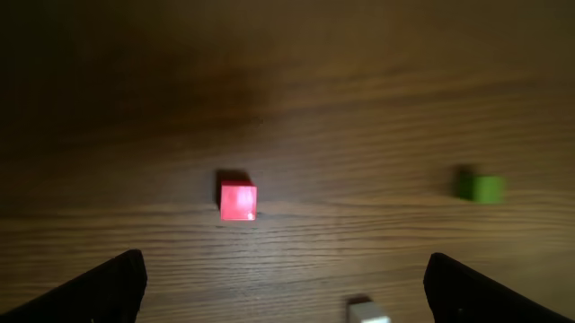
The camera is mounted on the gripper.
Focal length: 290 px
Operator: The pale grey-white cube at (368,309), relative to the gripper: left side or right side?
Robot: right
Operator: Still short of the pale grey-white cube at (368,309) after the jaws advance 200 mm straight ahead? Return a boolean.
Robot: False
Operator: In the wrist camera, up or down from the end effector centerline, how far is the pale grey-white cube at (368,309) in mm? Just the number. Use signs: + is up.
Robot: -168
Operator: Which direction and how far sideways to align the fingertips with the small red cube at (238,201) in mm? Just the number. Use signs: + is left.
Robot: 40
Operator: How far forward is the small red cube at (238,201), measured from the fingertips along where the gripper points in mm? Just the number.
Robot: 112
